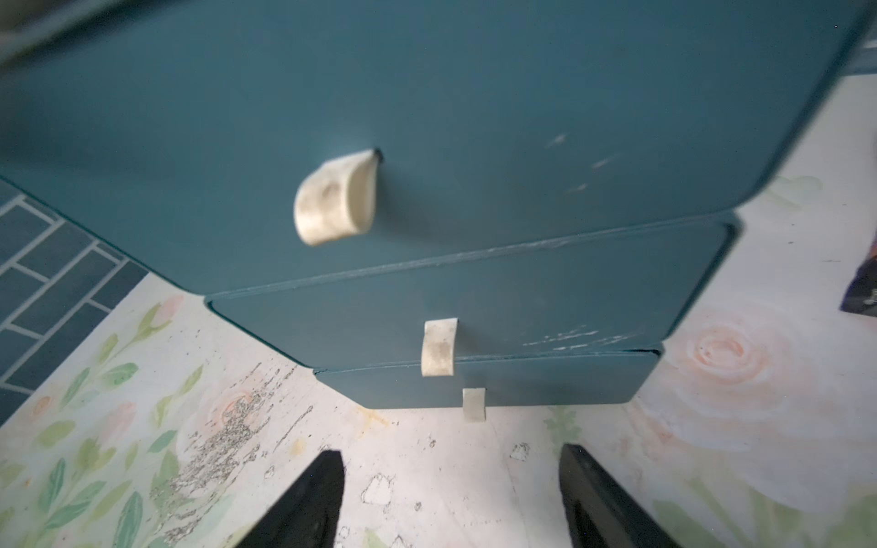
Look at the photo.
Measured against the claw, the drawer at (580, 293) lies right.
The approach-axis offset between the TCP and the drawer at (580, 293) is 33 mm.
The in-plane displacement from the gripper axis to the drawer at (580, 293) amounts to 48 mm right and 36 mm up.
